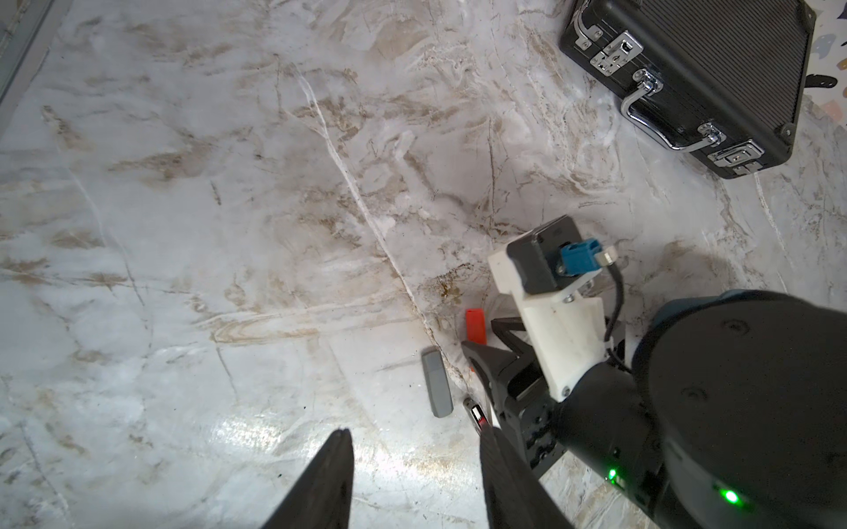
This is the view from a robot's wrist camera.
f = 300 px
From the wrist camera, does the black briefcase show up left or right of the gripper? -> Right.
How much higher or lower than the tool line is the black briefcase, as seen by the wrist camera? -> Up by 12.8 centimeters.
